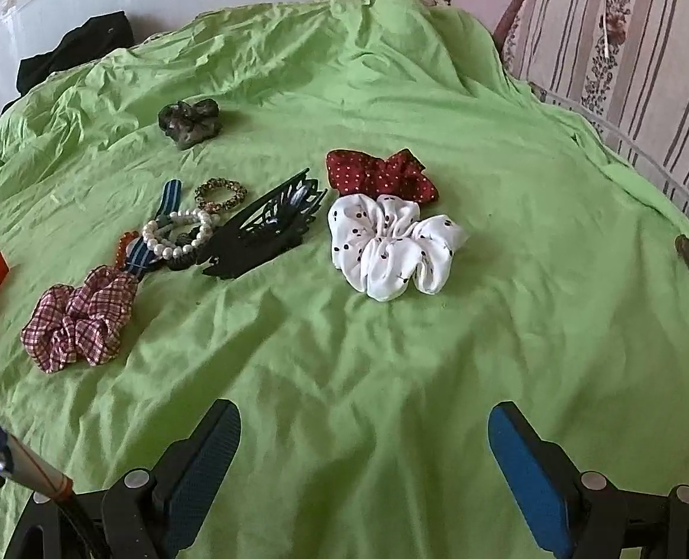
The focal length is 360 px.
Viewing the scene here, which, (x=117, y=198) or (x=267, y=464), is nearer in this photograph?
(x=267, y=464)

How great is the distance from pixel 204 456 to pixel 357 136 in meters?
0.417

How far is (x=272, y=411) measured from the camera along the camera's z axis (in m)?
0.174

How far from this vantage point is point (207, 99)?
46.9 cm

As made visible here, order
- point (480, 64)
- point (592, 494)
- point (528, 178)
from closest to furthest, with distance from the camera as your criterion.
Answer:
point (592, 494)
point (528, 178)
point (480, 64)

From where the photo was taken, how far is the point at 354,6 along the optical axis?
20.58 inches

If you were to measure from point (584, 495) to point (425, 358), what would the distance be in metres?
0.137

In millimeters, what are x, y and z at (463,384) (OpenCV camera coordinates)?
(61, 54, 175)

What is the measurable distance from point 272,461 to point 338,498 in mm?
36

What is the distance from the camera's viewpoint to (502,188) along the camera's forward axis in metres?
0.318

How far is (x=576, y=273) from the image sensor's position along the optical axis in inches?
9.13

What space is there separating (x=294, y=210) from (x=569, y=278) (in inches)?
8.39

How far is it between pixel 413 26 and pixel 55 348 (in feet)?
2.010

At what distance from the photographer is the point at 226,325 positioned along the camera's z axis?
0.717ft

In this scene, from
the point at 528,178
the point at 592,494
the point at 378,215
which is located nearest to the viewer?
the point at 592,494

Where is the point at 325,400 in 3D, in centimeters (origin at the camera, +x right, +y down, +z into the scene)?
(-1.0, 6.2, 17.9)

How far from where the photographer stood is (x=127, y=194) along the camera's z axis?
376 millimetres

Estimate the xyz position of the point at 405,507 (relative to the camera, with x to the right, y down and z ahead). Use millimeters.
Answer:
(25, 95, 129)

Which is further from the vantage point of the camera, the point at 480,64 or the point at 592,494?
the point at 480,64

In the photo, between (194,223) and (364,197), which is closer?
(364,197)

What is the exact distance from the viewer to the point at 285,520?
129 mm

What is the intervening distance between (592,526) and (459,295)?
0.187 m

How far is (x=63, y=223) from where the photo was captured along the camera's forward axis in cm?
35.4
